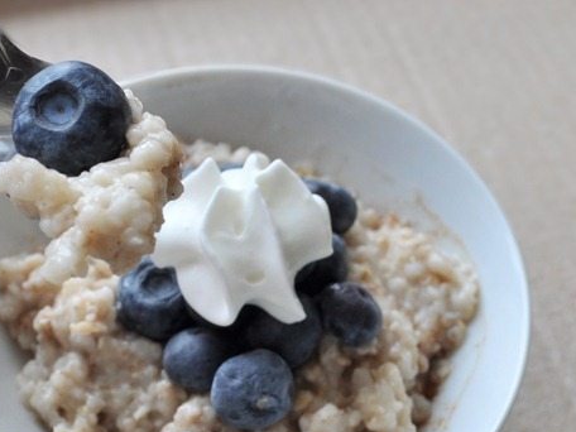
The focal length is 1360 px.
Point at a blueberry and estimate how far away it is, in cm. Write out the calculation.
Location: (71, 118)
Edges: (13, 123), (130, 113)
Apparent span = sqrt((130 - 13)^2 + (123 - 113)^2) = 117 px
Real span ≈ 1.9 cm
Distance = focal length * real span / apparent span = 1360 * 1.9 / 117 = 22.1 cm
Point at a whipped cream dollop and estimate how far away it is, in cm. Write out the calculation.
Location: (243, 239)
Edges: (177, 274), (320, 197)
Apparent span = sqrt((320 - 177)^2 + (274 - 197)^2) = 162 px
Real span ≈ 2.8 cm
Distance = focal length * real span / apparent span = 1360 * 2.8 / 162 = 23.5 cm
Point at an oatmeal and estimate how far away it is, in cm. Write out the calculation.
Location: (186, 426)
Edges: (23, 369), (444, 369)
Apparent span = 444 - 23 = 421 px
Real span ≈ 7.3 cm
Distance = focal length * real span / apparent span = 1360 * 7.3 / 421 = 23.6 cm
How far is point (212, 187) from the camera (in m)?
0.241
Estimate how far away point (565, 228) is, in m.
0.299
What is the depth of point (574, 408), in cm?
27.0
